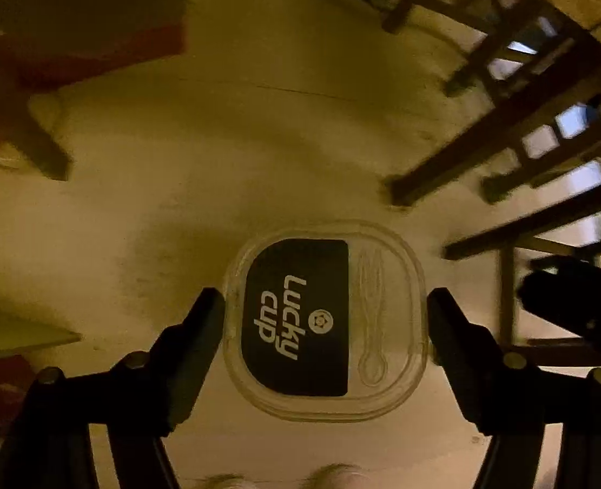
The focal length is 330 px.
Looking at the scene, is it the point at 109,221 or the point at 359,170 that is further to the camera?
the point at 359,170

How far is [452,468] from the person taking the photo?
534 mm

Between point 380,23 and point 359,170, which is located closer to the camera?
point 359,170

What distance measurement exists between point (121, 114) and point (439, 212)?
0.639 metres

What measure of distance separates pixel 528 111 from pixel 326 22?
0.564 metres

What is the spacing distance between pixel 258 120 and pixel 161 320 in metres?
0.376

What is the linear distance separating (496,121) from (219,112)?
0.450 metres

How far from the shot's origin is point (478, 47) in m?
0.600

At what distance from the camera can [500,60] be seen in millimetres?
761

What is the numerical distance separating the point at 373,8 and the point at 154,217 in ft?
2.467

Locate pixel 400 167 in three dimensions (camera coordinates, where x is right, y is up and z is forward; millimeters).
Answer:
(197, 151, 624)

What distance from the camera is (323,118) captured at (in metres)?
0.599

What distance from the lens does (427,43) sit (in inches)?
28.85

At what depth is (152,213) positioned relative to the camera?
491mm

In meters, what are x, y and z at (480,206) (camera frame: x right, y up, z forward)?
(0.399, 0.077, 0.661)

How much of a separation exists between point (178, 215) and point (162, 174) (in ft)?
0.248

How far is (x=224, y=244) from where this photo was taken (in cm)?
51.3

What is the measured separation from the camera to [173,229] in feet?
1.627

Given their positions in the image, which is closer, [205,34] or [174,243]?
[174,243]

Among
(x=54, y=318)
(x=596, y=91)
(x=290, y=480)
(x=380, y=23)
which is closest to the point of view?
(x=596, y=91)

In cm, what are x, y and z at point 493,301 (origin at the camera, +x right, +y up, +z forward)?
(41.2, -13.5, 62.6)

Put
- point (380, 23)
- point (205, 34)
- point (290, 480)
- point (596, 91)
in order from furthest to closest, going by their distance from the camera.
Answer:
point (380, 23), point (205, 34), point (290, 480), point (596, 91)

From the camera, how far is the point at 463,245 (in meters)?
0.571
